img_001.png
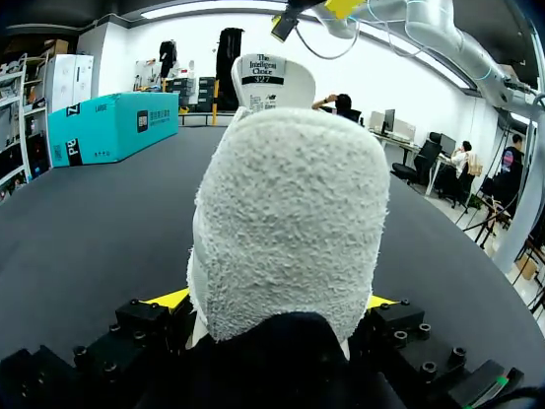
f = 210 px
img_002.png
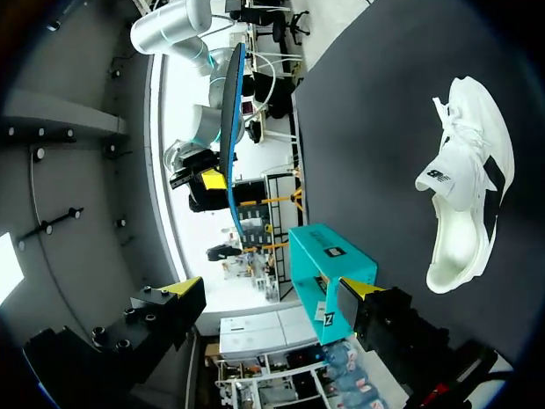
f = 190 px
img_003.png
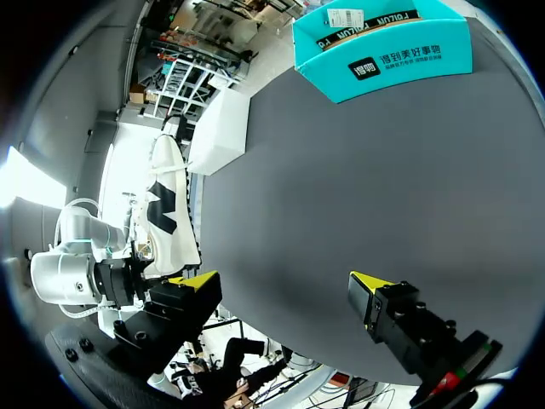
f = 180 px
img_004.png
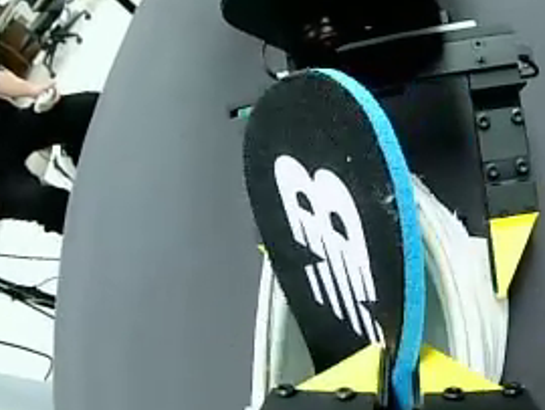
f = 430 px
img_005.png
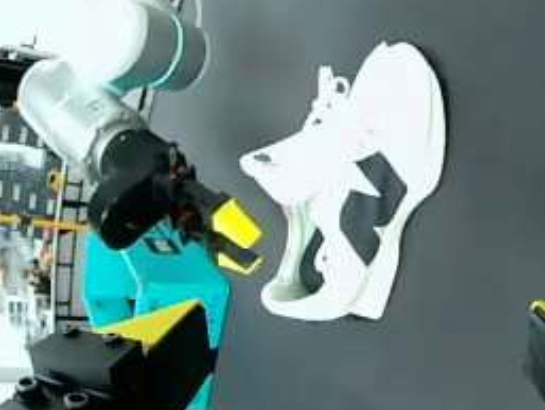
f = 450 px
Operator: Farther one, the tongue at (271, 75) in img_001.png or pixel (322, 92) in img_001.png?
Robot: pixel (322, 92) in img_001.png
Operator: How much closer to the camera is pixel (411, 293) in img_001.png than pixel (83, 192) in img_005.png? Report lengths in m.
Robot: 3.237 meters
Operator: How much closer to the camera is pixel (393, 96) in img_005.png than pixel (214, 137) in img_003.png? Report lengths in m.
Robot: 0.197 meters
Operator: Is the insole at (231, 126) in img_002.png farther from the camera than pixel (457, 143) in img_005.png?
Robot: no
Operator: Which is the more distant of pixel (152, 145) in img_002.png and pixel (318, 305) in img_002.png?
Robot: pixel (152, 145) in img_002.png
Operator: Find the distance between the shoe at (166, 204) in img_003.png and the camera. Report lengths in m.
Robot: 0.272 meters
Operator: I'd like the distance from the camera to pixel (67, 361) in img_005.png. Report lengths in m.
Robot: 0.077 meters
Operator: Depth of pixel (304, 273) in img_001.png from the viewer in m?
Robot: 0.055 meters
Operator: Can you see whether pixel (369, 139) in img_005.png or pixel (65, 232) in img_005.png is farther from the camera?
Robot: pixel (65, 232) in img_005.png
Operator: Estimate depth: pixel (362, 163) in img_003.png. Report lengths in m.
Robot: 0.345 meters
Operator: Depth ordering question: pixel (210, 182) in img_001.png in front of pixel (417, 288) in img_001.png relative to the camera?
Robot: yes
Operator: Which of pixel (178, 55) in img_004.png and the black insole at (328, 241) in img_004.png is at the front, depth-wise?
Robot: the black insole at (328, 241) in img_004.png
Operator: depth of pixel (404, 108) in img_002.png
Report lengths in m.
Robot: 0.267 meters
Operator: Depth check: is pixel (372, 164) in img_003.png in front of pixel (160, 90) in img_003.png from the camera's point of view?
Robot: yes
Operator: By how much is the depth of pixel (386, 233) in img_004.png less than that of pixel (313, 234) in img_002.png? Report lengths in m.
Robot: 0.585 meters
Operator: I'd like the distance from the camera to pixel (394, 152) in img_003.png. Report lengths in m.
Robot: 0.293 meters
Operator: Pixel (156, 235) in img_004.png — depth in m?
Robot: 0.336 meters
